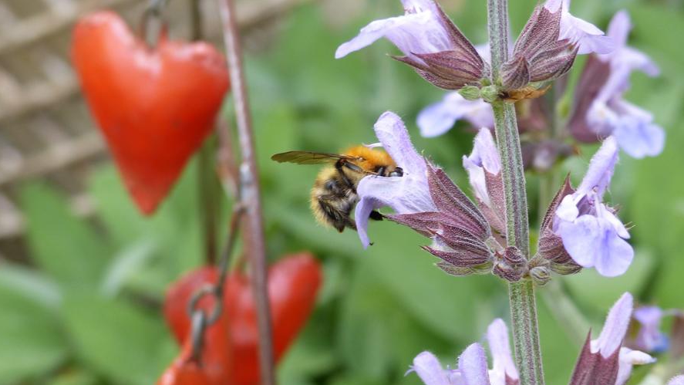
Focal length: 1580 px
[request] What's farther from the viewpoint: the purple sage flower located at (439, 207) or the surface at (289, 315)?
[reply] the surface at (289, 315)
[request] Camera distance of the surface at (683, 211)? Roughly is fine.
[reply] 37 centimetres
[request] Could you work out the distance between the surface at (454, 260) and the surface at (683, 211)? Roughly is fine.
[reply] 18 centimetres
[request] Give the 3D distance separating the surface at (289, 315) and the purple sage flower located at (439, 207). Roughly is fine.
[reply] 11 centimetres
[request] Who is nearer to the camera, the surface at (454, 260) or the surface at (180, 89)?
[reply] the surface at (454, 260)
